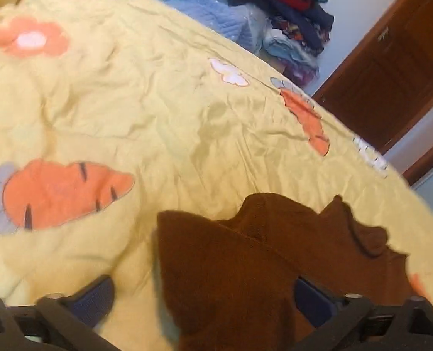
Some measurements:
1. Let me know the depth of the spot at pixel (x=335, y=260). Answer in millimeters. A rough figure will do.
240
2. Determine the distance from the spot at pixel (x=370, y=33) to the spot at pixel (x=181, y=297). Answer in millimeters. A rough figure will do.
2581
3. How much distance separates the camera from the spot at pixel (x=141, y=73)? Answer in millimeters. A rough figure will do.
273
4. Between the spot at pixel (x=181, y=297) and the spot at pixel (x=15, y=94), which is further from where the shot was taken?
spot at pixel (x=15, y=94)
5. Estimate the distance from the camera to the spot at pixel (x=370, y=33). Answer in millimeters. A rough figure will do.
1965
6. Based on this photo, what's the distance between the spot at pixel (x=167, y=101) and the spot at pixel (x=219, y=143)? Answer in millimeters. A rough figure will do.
62
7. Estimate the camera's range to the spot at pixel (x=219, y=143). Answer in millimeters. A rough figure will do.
260
